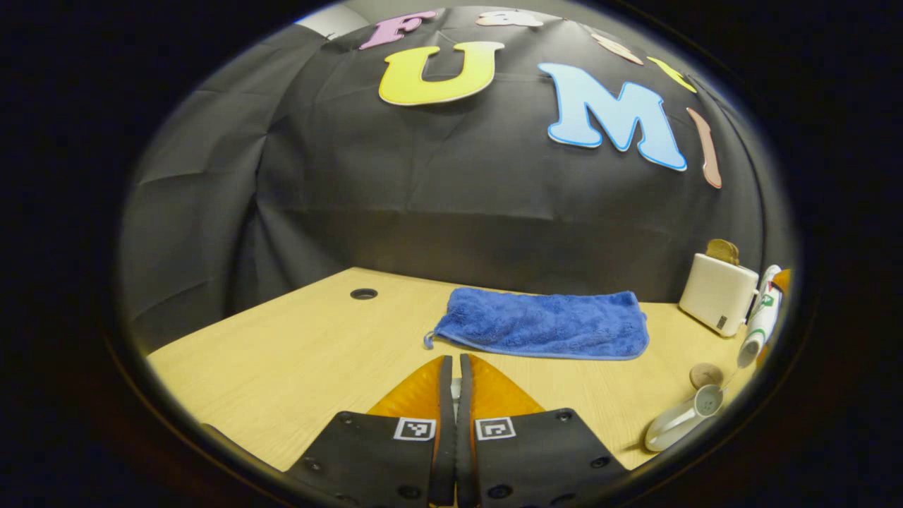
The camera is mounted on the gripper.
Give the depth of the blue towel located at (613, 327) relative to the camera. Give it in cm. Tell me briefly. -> 29.3cm from the camera.
